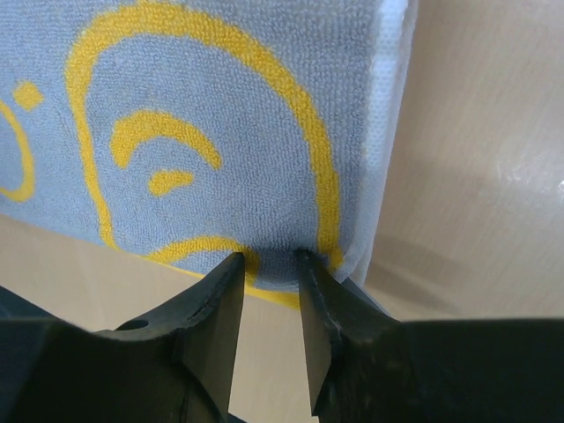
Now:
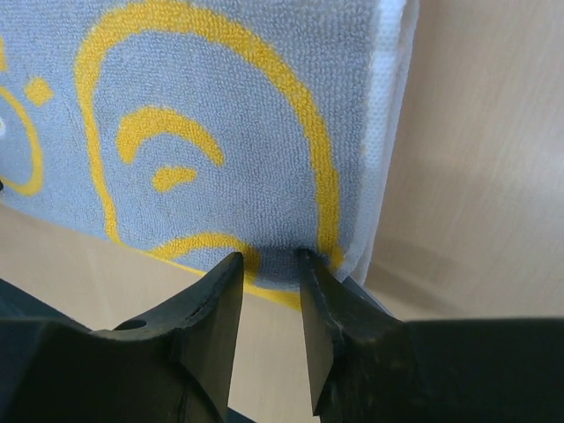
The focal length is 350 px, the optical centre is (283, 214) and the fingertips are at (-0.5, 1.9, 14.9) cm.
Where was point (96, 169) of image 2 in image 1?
[90, 174]
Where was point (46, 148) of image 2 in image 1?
[37, 153]
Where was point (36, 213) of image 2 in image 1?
[29, 219]
